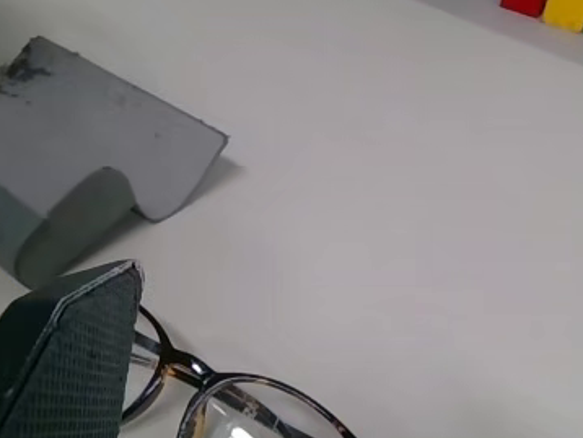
Camera-wise, pixel (x=188, y=321) or pixel (x=108, y=111), which is closer?
Pixel (x=188, y=321)
Camera-wise, pixel (x=135, y=223) or pixel (x=20, y=324), which is closer?
Pixel (x=20, y=324)
Camera-wise, pixel (x=118, y=148) or pixel (x=18, y=375), which is closer?
Pixel (x=18, y=375)
Tell me how far into the scene pixel (x=152, y=422) sits, measured from the camera.
0.207 m
What's the spatial distance between pixel (x=108, y=111) and pixel (x=118, y=148)?
0.026 m
How far is pixel (x=135, y=223) from pixel (x=188, y=321)?
0.064 m
Between pixel (x=18, y=375) and pixel (x=152, y=422), how far is it?
0.152 m
